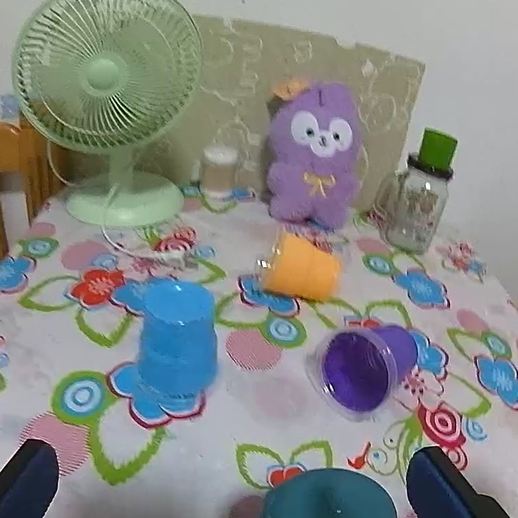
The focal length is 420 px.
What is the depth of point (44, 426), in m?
0.298
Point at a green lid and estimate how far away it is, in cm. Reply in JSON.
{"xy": [437, 148], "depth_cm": 50.2}
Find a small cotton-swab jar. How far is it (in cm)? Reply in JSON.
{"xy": [219, 173], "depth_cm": 62.4}
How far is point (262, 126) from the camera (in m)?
0.620
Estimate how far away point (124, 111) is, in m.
0.416
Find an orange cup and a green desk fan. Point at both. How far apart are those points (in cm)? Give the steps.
Orange cup: pixel (303, 271), depth ≈ 42.8 cm
Green desk fan: pixel (109, 97), depth ≈ 39.7 cm
Offset across the image ≈ 27.9 cm
Depth offset = 42.8 - 39.7 = 3.1 cm
Total distance = sqrt(offset across the image^2 + depth offset^2) = sqrt(27.9^2 + 3.1^2) = 28.1 cm
